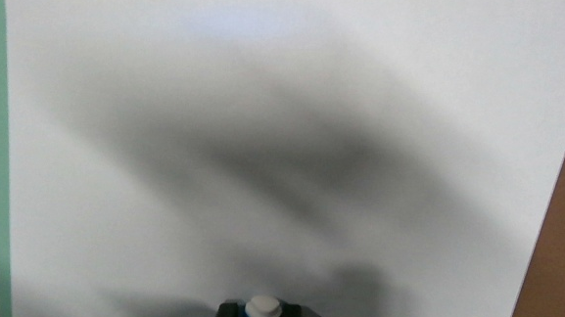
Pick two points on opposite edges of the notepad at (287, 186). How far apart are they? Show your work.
Physical span ≈ 21.4 cm
Edge pixels: (10, 186), (552, 186)
Span in the image = 552 − 10 = 542 px
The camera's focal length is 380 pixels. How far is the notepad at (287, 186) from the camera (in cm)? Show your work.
Depth = focal length × physical span / span in the image = 380 × 21.4 / 542 = 15.0 cm
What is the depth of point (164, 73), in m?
0.140
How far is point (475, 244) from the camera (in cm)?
14.9
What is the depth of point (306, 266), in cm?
15.5
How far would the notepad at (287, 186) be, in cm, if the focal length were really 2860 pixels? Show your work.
Depth = focal length × physical span / span in the image = 2860 × 21.4 / 542 = 112.9 cm
